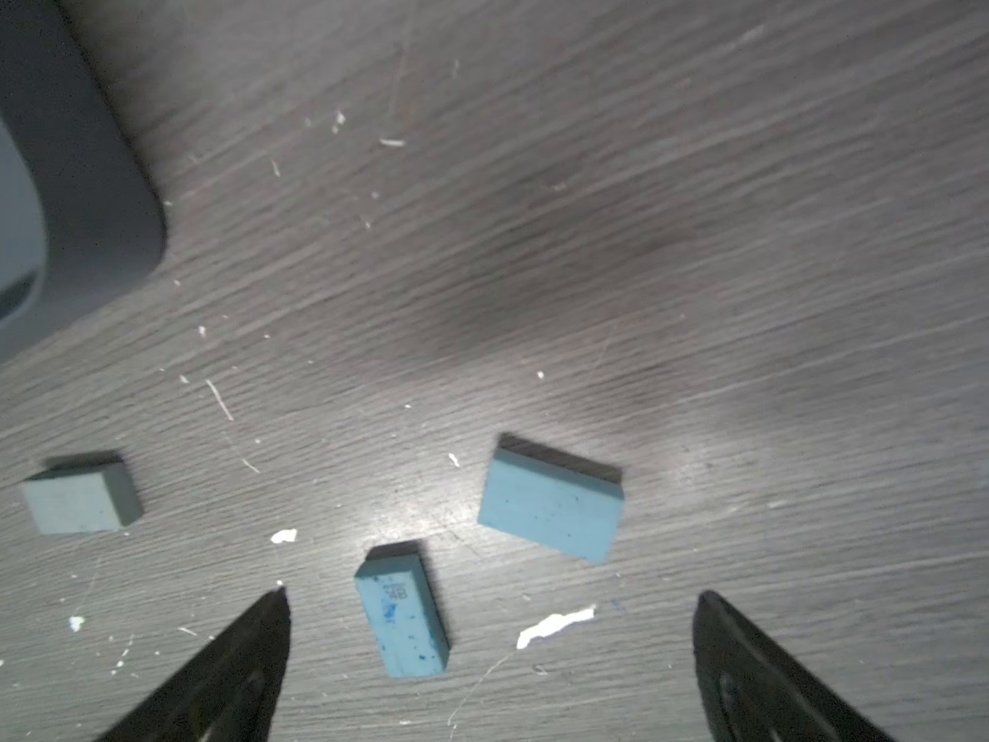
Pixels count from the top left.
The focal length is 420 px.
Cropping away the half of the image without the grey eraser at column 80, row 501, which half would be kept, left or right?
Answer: left
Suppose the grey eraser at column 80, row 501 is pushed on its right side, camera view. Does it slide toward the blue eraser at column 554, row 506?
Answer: no
